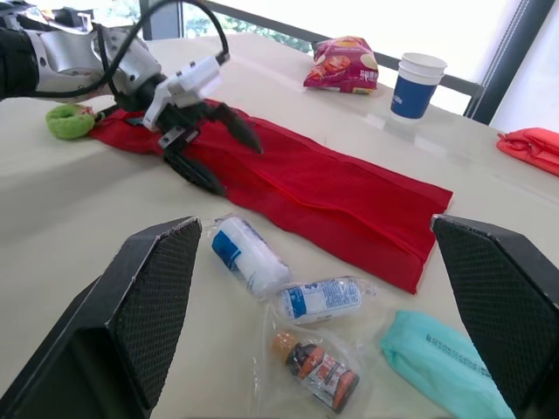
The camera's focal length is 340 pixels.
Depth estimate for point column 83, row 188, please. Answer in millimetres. 361 millimetres
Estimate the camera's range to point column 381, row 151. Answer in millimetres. 497 millimetres
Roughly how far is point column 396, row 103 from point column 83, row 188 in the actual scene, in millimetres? 489 millimetres
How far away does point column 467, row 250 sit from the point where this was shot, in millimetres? 84 millimetres
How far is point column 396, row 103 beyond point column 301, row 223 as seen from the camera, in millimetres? 233 millimetres
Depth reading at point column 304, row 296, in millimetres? 263 millimetres
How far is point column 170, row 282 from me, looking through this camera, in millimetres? 79 millimetres
